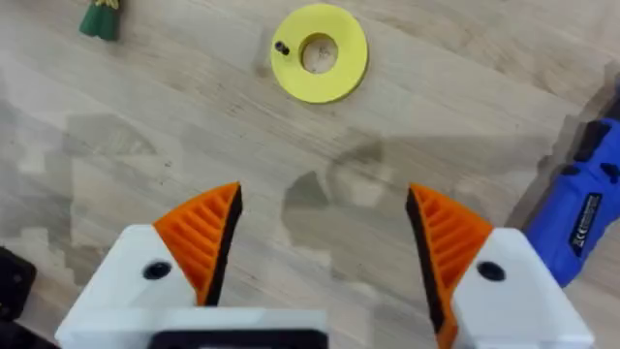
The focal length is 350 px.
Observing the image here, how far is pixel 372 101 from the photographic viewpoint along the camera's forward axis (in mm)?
332

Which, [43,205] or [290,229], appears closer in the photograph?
[290,229]

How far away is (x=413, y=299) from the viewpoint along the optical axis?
1.102 ft

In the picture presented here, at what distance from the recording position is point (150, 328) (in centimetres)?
12.3

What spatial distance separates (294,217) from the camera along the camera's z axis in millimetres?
348

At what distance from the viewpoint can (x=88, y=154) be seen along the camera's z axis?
37.6cm

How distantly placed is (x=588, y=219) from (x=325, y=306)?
234 mm

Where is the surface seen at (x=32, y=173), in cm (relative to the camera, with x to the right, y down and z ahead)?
(-30.8, 0.4, 38.7)

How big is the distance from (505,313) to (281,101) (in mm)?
263

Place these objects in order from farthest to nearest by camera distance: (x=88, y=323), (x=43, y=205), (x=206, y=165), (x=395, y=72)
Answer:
(x=43, y=205)
(x=206, y=165)
(x=395, y=72)
(x=88, y=323)

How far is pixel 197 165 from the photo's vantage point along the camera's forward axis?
36.0cm

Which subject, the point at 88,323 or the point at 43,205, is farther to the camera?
the point at 43,205

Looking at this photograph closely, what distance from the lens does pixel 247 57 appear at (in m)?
0.346

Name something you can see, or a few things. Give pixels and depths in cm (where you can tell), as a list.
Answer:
- ring (319,52)
- small dark screw (282,47): 31.2 cm

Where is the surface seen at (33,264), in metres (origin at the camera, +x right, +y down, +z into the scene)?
(-0.311, 0.106, 0.393)

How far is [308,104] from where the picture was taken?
340 mm

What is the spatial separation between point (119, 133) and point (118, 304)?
283mm

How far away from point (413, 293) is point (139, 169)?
302 millimetres
